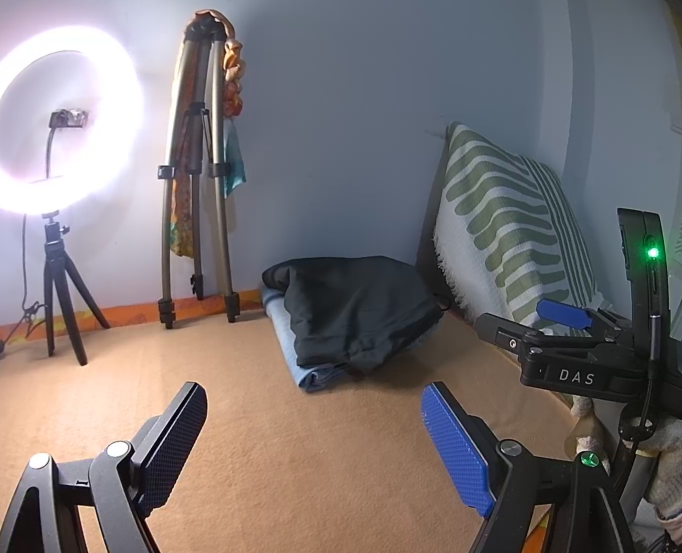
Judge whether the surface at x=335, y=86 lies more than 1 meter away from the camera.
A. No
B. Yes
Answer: A
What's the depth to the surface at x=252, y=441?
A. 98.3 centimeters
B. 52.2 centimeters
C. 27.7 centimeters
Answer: C
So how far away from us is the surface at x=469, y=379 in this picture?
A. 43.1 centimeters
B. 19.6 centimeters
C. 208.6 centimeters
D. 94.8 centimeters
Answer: A
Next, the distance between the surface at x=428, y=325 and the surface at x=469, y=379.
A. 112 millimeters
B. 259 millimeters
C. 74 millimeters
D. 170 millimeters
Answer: A
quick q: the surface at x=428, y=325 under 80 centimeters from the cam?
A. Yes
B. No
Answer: A
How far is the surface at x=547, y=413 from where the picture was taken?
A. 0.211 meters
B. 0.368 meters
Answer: B
